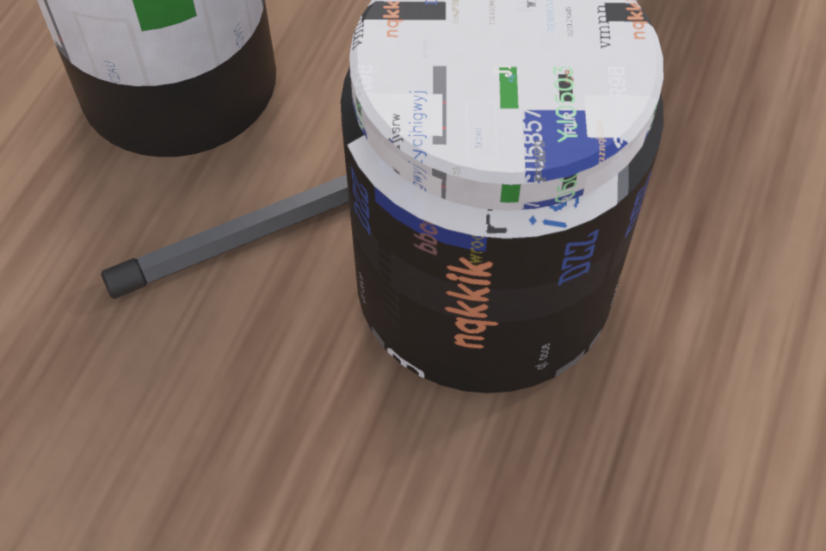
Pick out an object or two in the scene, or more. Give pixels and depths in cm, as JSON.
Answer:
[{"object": "jar", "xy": [496, 178], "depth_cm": 26.4}]

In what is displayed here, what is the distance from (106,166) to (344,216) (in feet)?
0.298

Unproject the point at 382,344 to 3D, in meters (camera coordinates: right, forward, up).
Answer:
(-0.010, 0.364, -0.023)

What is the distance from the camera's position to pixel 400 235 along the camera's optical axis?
29.5 cm

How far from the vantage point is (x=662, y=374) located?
1.201 ft

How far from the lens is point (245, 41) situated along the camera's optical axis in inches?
15.25

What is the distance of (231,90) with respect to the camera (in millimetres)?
397

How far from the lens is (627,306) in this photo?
379 millimetres

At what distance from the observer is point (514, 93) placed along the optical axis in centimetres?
27.6

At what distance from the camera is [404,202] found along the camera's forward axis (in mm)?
283

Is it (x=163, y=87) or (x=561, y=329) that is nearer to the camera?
(x=561, y=329)

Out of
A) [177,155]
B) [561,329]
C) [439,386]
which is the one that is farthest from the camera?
[177,155]

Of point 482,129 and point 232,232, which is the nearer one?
point 482,129

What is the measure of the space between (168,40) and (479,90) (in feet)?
0.431

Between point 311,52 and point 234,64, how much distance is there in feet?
0.185

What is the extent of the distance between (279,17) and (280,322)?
139 millimetres

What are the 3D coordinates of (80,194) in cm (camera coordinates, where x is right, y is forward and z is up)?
(-12.0, 40.4, 2.9)

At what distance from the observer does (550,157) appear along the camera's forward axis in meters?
0.266
